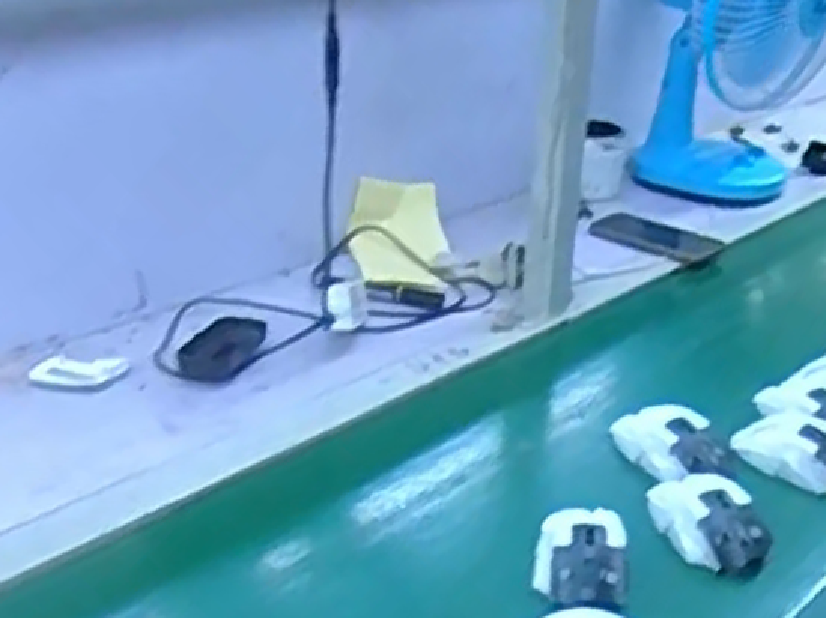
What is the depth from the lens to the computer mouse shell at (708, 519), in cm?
88.1
